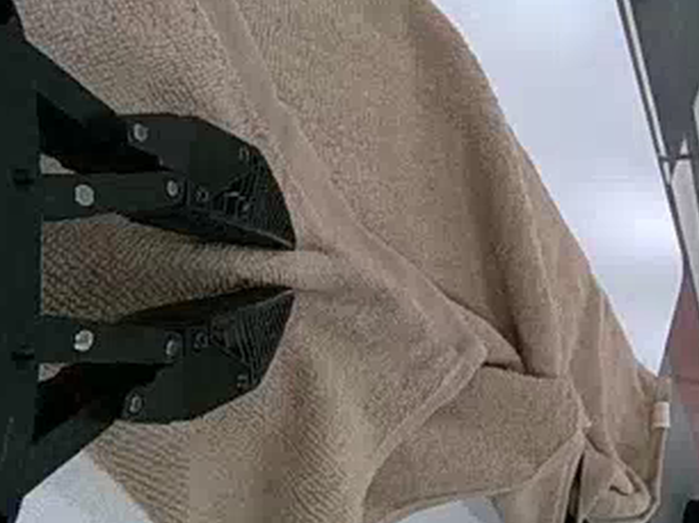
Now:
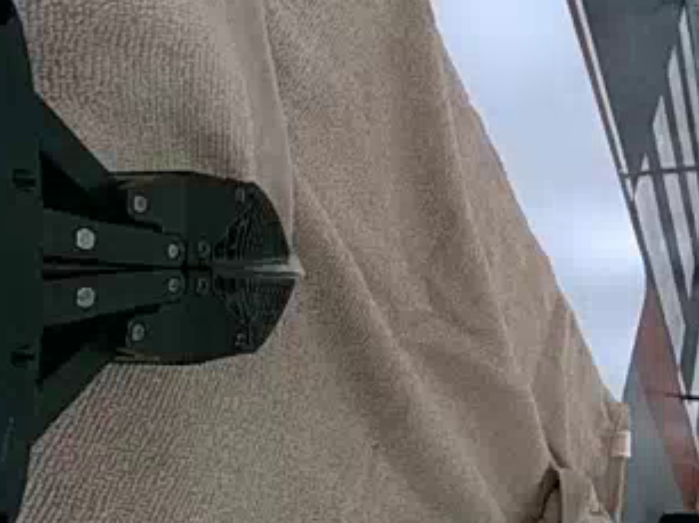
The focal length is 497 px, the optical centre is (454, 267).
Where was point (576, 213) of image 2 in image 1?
[616, 202]
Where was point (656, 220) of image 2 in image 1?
[694, 205]
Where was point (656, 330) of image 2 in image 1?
[691, 317]
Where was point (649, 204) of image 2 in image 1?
[687, 188]
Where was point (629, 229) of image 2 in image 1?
[667, 218]
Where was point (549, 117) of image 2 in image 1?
[592, 108]
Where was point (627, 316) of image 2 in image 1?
[662, 304]
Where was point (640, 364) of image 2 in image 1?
[672, 350]
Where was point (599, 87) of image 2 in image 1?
[639, 67]
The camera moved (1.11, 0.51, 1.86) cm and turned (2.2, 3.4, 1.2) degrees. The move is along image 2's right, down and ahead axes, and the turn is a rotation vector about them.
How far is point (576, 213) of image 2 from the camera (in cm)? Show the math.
Match in image 1: (616, 202)
Lens distortion: small
With the camera's turn undone = (616, 202) rotated by (-2.2, -3.4, -1.2) degrees = (582, 219)
Shift in x = 582 - 576 = 6 px, too small to triangulate
Depth: about 51.0 cm
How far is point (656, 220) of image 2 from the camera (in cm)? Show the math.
Match in image 1: (694, 205)
Lens distortion: small
With the camera's turn undone = (694, 205) rotated by (-2.2, -3.4, -1.2) degrees = (657, 221)
Shift in x = 657 - 656 = 1 px, too small to triangulate
Depth: about 431.3 cm
